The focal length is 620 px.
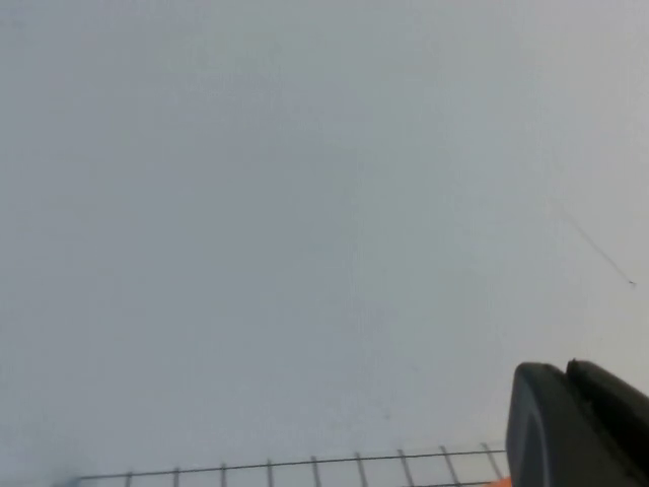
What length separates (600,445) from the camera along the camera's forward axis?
8.3cm

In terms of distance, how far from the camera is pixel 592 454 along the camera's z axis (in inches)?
3.19

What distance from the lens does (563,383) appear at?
10.2cm
